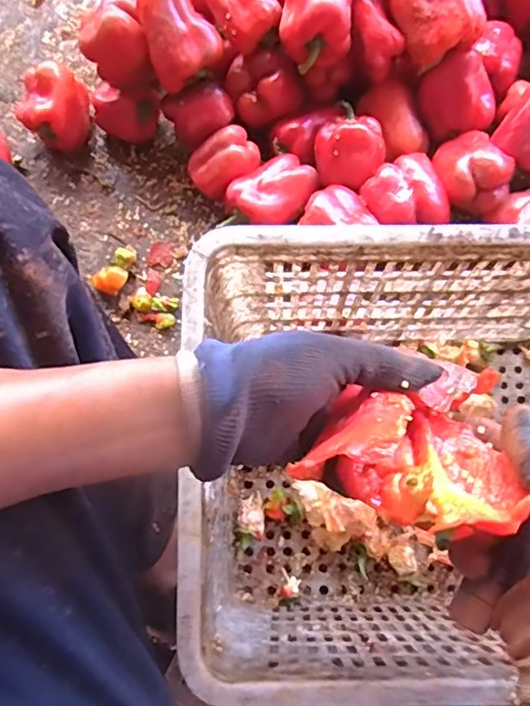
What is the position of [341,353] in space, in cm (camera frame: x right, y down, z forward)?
(4.4, 0.0, 31.8)

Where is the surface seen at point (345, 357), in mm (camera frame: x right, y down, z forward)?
(46, 3, 318)

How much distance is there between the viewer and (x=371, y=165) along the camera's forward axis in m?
0.69

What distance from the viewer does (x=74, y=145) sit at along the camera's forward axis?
81.2 centimetres

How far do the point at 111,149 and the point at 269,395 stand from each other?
63.9cm

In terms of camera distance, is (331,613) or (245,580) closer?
(331,613)

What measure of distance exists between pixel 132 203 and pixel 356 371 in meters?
0.57

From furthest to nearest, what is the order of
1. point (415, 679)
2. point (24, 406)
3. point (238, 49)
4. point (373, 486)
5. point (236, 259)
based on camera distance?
point (238, 49), point (236, 259), point (415, 679), point (373, 486), point (24, 406)

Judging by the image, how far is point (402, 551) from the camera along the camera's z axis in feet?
2.02

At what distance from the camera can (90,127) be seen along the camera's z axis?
32.15 inches

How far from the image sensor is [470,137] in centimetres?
70.0

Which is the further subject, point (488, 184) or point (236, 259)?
point (488, 184)

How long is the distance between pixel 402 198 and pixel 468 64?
186mm

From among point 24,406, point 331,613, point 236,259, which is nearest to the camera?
point 24,406

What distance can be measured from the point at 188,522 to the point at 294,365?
163mm

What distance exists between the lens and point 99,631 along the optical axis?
0.34m

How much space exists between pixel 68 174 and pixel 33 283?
55.5cm

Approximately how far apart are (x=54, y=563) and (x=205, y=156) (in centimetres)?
54.0

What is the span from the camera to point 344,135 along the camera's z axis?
68.1cm

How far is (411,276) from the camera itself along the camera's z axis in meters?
0.51

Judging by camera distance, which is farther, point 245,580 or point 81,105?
point 81,105

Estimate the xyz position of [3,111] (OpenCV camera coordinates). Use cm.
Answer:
(-39.2, -36.0, 87.1)

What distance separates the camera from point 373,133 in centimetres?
67.5
